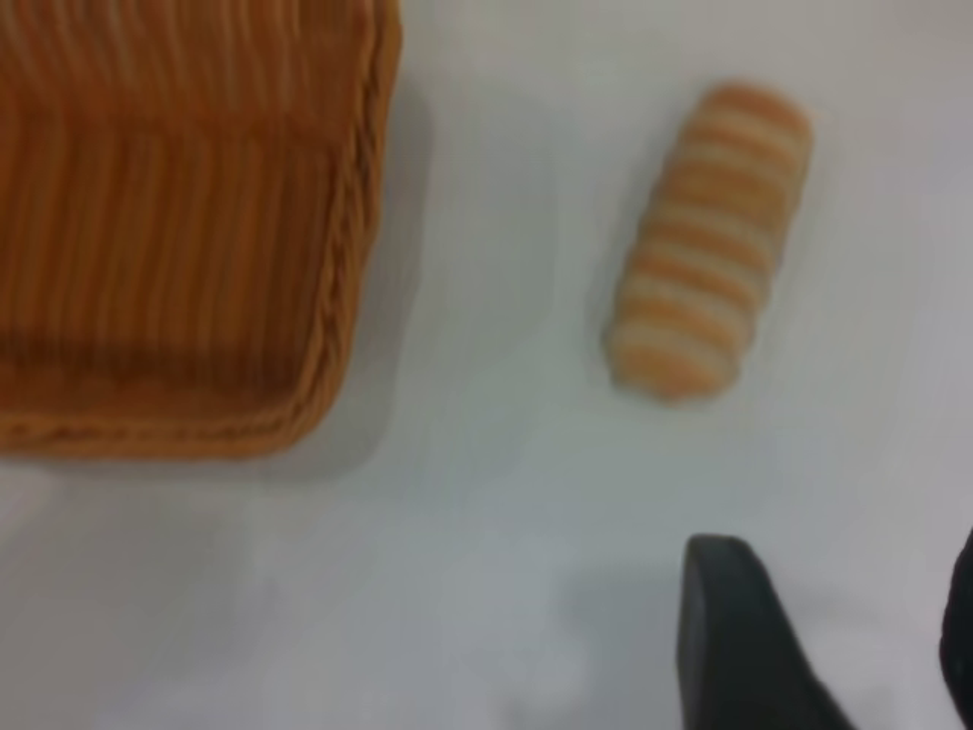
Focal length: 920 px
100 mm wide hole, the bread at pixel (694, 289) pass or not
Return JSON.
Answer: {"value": true}
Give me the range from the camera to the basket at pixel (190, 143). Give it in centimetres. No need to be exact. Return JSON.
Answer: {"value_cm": 46}
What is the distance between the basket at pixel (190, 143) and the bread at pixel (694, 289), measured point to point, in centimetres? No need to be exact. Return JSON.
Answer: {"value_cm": 25}
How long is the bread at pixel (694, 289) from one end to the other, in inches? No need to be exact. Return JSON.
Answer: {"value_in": 6}
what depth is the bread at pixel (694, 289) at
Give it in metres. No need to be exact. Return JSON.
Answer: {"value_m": 0.40}
